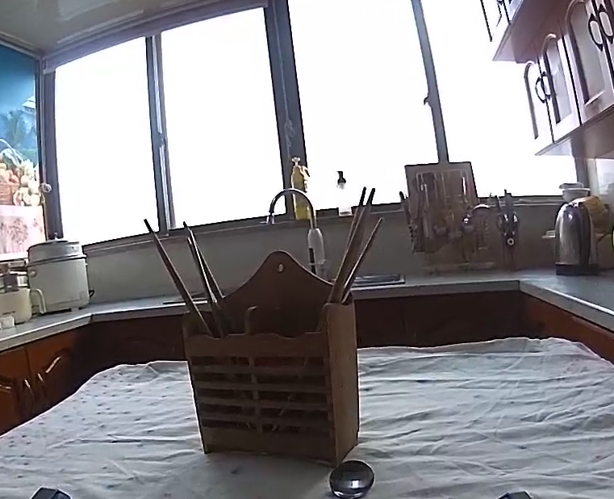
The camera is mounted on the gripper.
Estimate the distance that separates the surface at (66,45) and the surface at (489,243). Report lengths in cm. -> 242
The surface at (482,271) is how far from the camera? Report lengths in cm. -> 169
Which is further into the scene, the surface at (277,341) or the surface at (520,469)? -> surface at (277,341)
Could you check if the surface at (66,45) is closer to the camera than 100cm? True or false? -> false
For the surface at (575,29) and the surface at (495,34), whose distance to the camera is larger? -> surface at (495,34)
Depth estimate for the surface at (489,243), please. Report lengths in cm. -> 176
